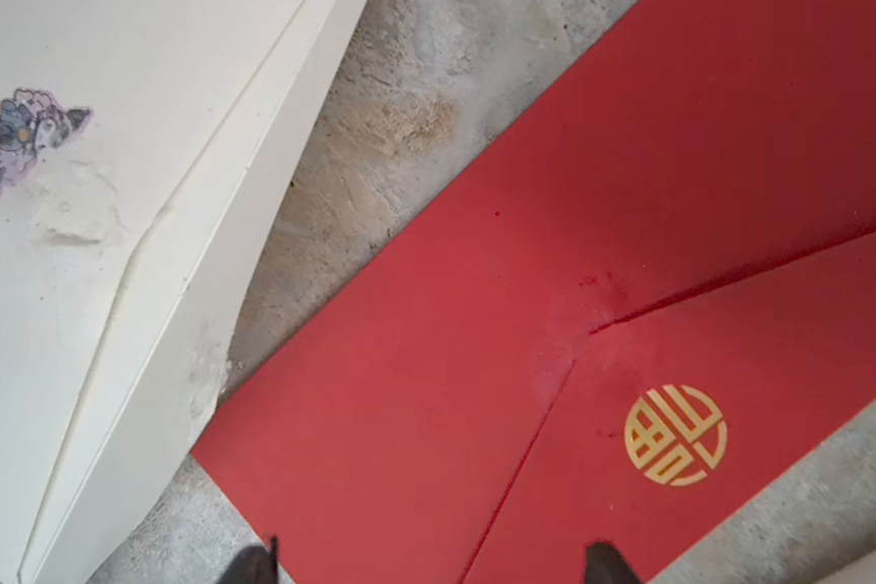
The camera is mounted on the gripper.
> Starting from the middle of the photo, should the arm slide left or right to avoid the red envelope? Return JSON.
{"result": "left"}
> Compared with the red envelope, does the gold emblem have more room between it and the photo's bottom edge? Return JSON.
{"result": "no"}
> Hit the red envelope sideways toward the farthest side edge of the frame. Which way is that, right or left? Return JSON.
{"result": "left"}
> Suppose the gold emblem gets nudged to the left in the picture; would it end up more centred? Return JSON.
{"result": "yes"}
